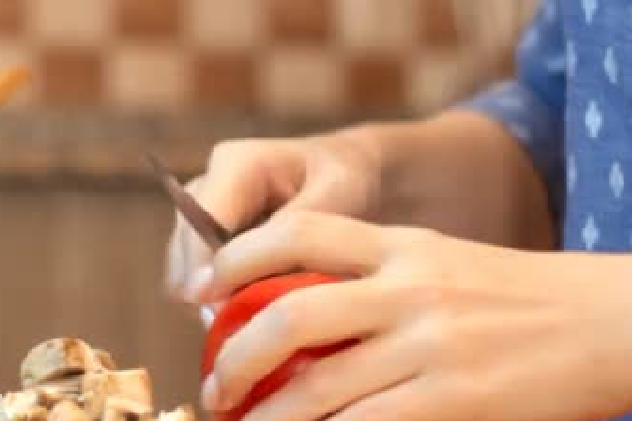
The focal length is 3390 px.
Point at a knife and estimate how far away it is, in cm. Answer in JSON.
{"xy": [190, 207], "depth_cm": 152.2}
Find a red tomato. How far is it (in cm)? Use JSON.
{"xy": [245, 313], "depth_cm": 148.5}
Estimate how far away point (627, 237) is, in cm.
187.2
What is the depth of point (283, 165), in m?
1.733
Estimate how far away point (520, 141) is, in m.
2.044
